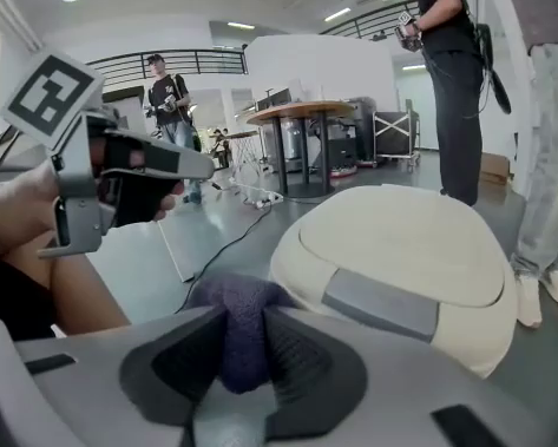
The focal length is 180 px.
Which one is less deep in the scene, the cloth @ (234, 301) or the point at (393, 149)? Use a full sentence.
Looking at the cloth @ (234, 301) and the point at (393, 149), the camera sits closer to the cloth @ (234, 301).

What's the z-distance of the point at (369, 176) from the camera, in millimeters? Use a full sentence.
Measured from the camera, the point at (369, 176) is 2076 mm away.

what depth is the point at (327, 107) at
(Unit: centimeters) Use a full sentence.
The estimated depth of the point at (327, 107) from the camera is 123 cm.

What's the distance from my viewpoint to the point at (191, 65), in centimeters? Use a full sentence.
The estimated depth of the point at (191, 65) from the camera is 351 cm.

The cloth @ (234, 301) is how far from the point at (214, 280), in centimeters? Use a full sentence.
The 3D distance between the point at (214, 280) and the cloth @ (234, 301) comes to 2 cm.

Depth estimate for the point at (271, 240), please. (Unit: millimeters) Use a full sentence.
The z-distance from the camera to the point at (271, 240) is 979 mm.

